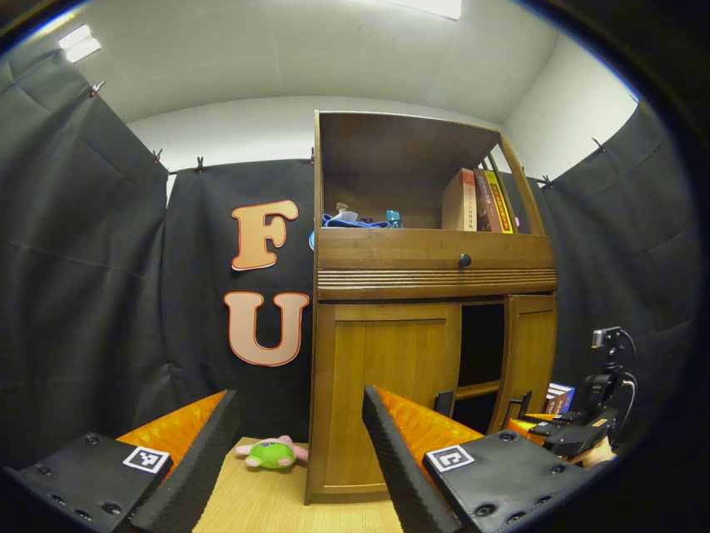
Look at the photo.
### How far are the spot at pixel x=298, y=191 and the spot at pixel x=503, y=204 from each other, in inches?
34.2

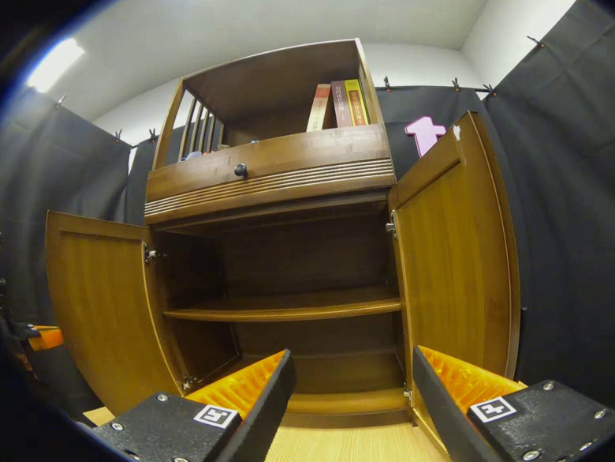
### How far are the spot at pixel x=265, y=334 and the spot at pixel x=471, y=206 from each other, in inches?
35.8

